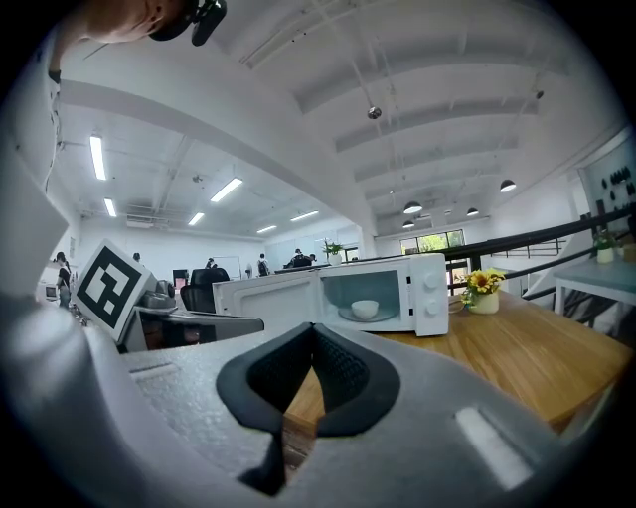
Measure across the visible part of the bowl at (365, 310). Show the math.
Actual size ~ 9.3 cm
Opposite edges: (352, 309), (378, 309)
Size in the image = 378 - 352 = 26 px
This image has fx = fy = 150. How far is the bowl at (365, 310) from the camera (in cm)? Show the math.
Depth = focal length * actual size / size in the image = 150 * 9.3 / 26 = 53.7 cm
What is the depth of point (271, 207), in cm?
514.1
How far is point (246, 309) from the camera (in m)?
0.333
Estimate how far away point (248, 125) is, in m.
1.181
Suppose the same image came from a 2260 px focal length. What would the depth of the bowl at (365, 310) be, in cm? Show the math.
Depth = focal length * actual size / size in the image = 2260 * 9.3 / 26 = 808.4 cm
